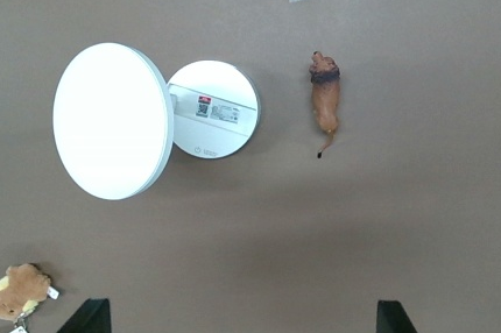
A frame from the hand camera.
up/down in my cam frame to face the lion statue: up
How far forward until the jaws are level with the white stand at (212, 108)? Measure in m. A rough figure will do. 0.39
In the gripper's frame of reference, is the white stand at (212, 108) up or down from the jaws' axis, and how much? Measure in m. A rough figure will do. 0.07 up
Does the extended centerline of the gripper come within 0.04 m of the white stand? no
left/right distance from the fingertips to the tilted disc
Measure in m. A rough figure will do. 0.11 left
